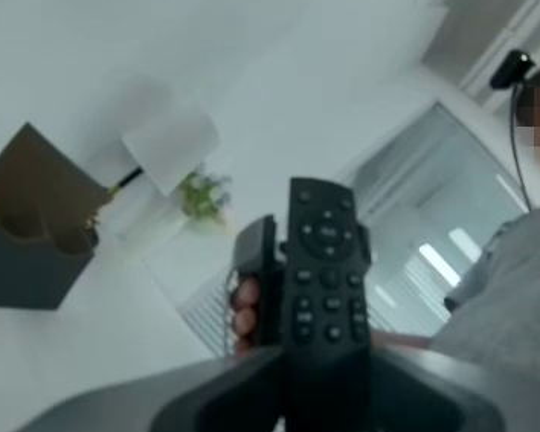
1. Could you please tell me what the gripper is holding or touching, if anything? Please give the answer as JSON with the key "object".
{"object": "black remote control"}
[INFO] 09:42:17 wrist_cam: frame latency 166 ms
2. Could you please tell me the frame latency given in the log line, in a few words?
166 ms
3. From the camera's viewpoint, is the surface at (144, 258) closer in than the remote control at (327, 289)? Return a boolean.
False
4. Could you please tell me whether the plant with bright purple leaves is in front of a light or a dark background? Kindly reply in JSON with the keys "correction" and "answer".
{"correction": "The plant's leaves are green, not bright purple.", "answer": "light"}
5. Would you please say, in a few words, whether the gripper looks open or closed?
Mostly closed
